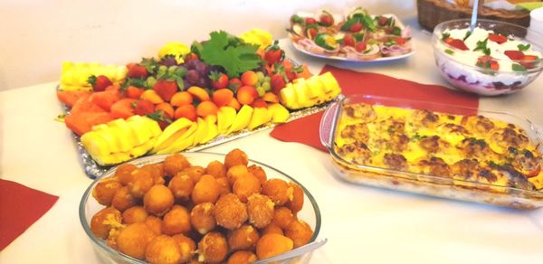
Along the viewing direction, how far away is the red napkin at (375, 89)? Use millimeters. 1342 mm
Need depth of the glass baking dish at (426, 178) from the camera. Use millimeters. 1014 mm
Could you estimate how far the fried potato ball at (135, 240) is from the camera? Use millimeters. 852 mm
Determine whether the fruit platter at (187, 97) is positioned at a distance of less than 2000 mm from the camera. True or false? True
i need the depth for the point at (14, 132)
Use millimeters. 1159 mm
